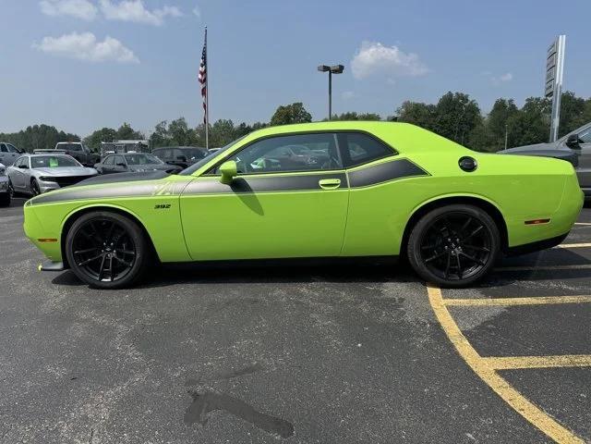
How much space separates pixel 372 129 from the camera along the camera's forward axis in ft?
13.8

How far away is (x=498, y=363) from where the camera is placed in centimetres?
284

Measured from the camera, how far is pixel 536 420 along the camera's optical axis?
2.27m

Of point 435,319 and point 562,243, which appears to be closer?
point 435,319

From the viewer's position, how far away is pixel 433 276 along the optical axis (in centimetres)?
412

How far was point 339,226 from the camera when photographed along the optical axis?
404cm

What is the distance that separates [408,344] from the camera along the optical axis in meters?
3.11

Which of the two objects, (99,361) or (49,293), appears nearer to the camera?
(99,361)

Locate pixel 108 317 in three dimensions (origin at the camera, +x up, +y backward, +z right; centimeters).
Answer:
(-75, -370, -147)

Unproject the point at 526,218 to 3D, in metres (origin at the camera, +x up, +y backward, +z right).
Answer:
(0.03, -4.04, 1.99)

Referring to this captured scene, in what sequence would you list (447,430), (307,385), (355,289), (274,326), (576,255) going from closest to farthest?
(447,430) → (307,385) → (274,326) → (355,289) → (576,255)

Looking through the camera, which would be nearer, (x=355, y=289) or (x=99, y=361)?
(x=99, y=361)

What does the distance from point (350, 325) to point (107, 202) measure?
2.40 meters

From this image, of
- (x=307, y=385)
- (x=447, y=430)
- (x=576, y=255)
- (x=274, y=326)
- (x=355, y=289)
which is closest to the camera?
(x=447, y=430)

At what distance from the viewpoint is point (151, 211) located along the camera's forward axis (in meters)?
4.12

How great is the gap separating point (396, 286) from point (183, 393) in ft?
7.58

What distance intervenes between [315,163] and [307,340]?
1623 mm

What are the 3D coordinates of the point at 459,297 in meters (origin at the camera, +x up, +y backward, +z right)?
(-0.64, -3.96, 1.38)

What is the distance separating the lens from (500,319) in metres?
3.48

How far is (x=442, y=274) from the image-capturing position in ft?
13.7

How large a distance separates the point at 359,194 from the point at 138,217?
6.42 feet

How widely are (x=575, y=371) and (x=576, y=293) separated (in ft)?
4.94

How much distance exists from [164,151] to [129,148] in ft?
82.2
